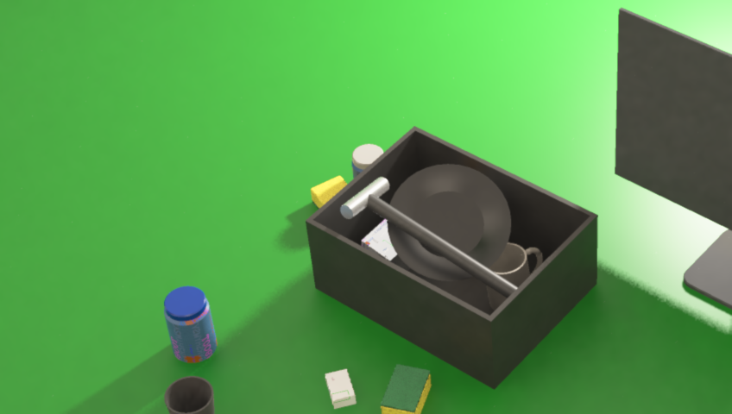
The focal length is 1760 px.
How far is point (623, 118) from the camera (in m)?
3.050
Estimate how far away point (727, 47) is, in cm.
352.9
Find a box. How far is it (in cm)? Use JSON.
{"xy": [340, 388], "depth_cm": 293.9}
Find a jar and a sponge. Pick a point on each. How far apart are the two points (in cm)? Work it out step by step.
Jar: pixel (190, 324), depth: about 296.4 cm
Sponge: pixel (407, 391), depth: about 290.2 cm
Gap across the image: about 37.9 cm
Depth gap = 296.4 - 290.2 = 6.2 cm
Total distance = sqrt(gap across the image^2 + depth gap^2) = sqrt(37.9^2 + 6.2^2) = 38.4 cm
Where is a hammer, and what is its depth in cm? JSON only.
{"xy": [422, 235], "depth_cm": 298.4}
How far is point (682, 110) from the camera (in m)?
2.937
